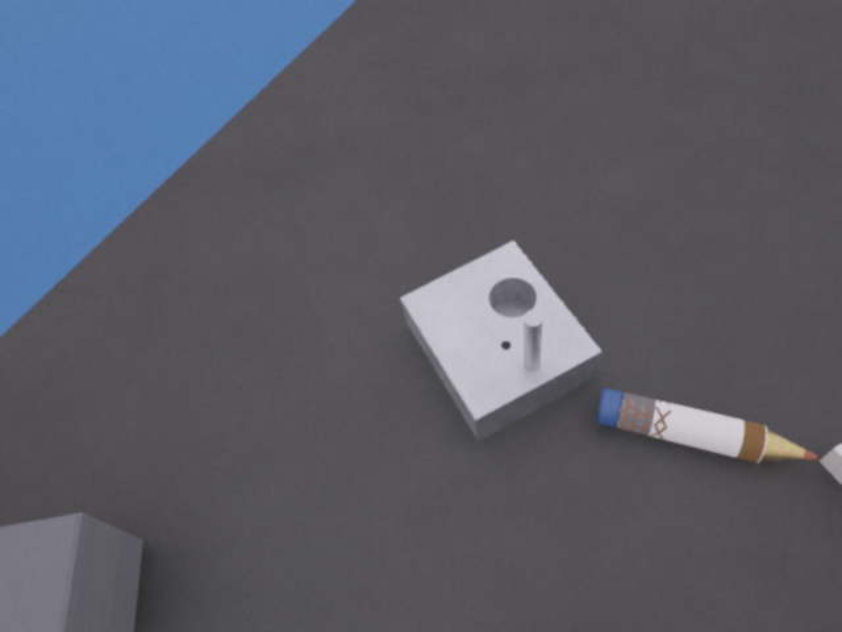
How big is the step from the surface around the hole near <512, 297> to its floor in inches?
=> 0.8
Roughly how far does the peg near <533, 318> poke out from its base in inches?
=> 1.7
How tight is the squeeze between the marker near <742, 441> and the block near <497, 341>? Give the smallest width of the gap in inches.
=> 0.4
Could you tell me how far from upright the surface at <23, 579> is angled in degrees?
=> 90
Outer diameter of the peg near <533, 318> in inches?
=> 0.3
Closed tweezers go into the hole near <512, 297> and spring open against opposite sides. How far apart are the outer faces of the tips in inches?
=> 1.0
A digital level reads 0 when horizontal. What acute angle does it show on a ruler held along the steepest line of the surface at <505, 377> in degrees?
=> 0
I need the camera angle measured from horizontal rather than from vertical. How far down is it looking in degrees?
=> 57
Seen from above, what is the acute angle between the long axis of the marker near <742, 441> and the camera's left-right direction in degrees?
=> 19
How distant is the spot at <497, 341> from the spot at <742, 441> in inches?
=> 4.6
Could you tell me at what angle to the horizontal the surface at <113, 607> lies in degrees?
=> 90
